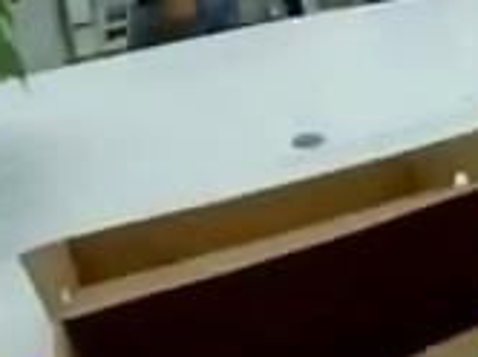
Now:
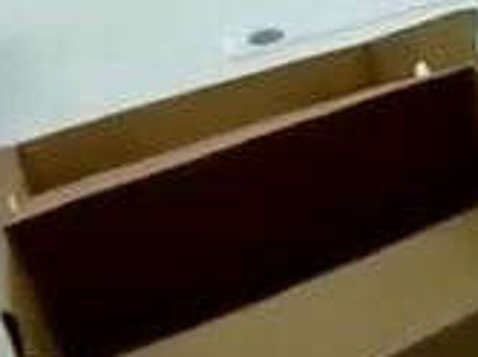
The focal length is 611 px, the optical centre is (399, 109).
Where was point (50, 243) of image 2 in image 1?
[103, 336]
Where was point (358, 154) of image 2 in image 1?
[401, 262]
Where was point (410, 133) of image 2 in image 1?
[450, 242]
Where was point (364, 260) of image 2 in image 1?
out of view
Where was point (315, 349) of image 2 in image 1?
out of view
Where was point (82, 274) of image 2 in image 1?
out of view
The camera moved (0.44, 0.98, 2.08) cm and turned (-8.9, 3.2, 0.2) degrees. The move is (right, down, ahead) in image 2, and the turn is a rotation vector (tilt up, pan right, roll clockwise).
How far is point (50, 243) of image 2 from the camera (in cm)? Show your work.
Match in image 1: (103, 336)
Lens distortion: too large to triangulate
Depth ≈ 26.1 cm
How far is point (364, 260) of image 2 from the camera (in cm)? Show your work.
Match in image 1: out of view, so can't triangulate
Depth ≈ 35.0 cm
